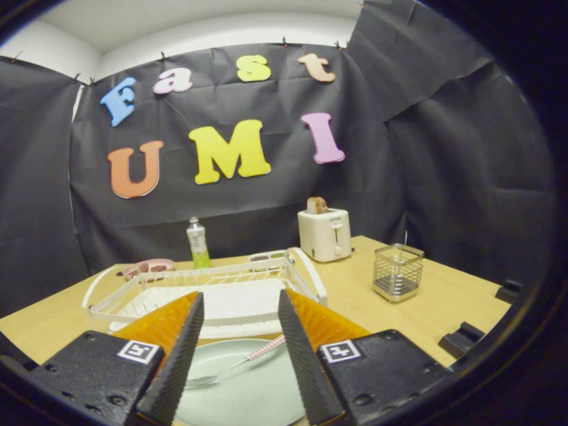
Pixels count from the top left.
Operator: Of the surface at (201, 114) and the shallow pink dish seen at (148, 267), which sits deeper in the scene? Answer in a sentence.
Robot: Comparing the shallow pink dish seen at (148, 267) and the surface at (201, 114), the more distant object is the surface at (201, 114).
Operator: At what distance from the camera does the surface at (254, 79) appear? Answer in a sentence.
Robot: Looking through the camera, the surface at (254, 79) is about 87.0 centimetres away.
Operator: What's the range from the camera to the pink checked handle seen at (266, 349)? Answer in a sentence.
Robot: Looking through the camera, the pink checked handle seen at (266, 349) is about 22.7 centimetres away.
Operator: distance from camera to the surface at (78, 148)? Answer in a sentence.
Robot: In camera coordinates, the surface at (78, 148) has a depth of 69.4 centimetres.
